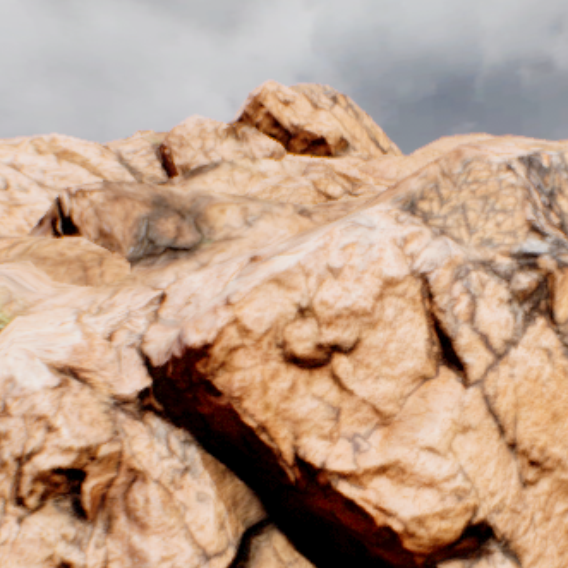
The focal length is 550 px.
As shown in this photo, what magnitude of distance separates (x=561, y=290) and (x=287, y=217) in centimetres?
1255

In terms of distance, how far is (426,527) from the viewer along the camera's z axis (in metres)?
12.5

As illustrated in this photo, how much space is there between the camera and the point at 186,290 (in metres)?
20.5

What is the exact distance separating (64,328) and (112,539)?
7.73 meters

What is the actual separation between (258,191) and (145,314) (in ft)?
38.9

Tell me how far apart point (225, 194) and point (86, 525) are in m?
16.3

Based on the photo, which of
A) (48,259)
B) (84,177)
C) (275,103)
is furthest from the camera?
(275,103)

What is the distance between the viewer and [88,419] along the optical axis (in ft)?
49.2

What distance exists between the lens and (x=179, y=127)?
39737mm

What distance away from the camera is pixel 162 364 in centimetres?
1568

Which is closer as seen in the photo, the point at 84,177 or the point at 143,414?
the point at 143,414

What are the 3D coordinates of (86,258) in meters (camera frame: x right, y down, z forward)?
(-7.68, -0.76, 24.69)

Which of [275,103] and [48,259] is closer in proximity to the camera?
[48,259]

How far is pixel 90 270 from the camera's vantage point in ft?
79.4

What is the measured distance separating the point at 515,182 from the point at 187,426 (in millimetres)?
12513

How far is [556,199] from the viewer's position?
722 inches

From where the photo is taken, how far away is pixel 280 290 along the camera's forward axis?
1385 cm

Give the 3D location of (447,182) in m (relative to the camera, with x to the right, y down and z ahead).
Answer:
(5.43, -3.28, 18.34)

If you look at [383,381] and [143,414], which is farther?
[143,414]

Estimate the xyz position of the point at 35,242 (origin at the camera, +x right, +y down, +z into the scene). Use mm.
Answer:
(-10035, -1383, 26043)

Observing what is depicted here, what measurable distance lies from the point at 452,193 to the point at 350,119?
91.7 ft

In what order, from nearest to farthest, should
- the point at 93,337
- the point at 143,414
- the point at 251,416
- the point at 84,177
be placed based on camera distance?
the point at 251,416, the point at 143,414, the point at 93,337, the point at 84,177

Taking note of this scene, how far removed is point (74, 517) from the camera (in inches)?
549
